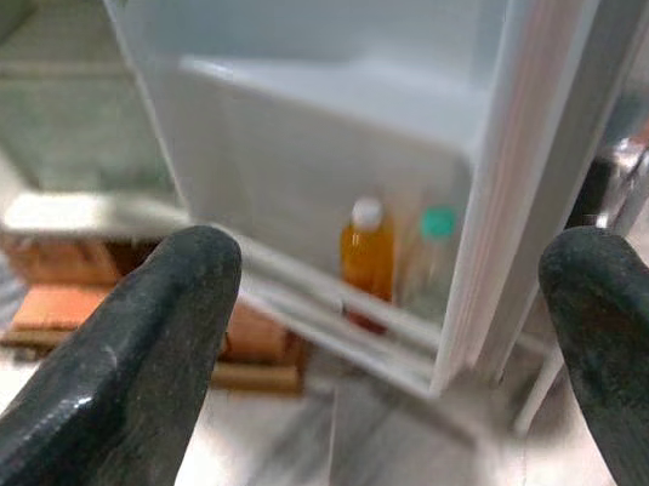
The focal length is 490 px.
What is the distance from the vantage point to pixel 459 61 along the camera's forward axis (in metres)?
0.355

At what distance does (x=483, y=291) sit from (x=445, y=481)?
1.560 ft

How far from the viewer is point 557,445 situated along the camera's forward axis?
0.793 meters

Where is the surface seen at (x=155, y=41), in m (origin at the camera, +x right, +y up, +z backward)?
(-0.153, 0.183, -0.447)

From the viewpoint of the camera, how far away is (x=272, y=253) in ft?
1.866

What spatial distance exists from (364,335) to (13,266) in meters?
0.746

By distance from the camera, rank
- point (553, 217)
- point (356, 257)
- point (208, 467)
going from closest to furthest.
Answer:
point (553, 217)
point (356, 257)
point (208, 467)

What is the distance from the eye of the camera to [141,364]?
6.2cm

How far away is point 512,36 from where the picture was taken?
241 mm

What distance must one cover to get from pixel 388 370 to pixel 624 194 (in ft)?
1.156

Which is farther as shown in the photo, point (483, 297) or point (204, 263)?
point (483, 297)

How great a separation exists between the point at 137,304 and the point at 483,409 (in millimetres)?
871

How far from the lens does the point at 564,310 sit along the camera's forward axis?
92 mm

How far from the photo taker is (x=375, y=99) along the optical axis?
0.377m

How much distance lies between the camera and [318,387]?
88.4 cm

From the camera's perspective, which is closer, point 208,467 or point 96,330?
point 96,330

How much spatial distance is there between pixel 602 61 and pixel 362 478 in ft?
2.299

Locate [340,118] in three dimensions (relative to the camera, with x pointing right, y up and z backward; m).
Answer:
(0.012, 0.098, -0.381)

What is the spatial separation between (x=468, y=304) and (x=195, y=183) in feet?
1.084

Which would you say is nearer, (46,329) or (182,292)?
(182,292)

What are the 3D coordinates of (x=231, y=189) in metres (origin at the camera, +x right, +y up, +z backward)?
(-0.113, 0.065, -0.598)

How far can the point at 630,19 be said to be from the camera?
268 millimetres

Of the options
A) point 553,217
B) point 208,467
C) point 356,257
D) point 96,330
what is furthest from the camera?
point 208,467
